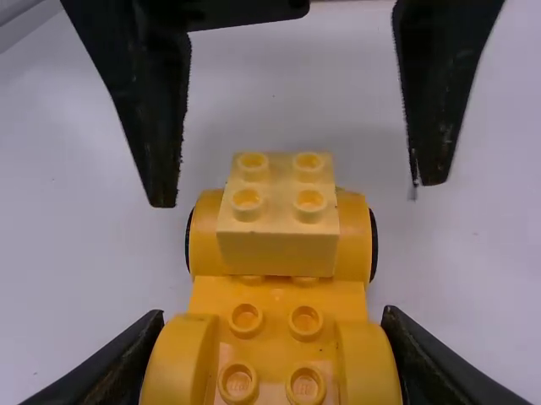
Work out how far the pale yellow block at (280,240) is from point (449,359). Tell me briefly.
Approximately 4 centimetres.
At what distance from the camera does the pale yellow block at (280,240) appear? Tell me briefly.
Its depth is about 9 centimetres.
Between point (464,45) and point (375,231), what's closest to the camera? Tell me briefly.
The closer one is point (464,45).
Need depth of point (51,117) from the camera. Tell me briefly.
21 centimetres from the camera.
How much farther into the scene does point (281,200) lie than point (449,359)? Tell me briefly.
Around 3 centimetres, I think.
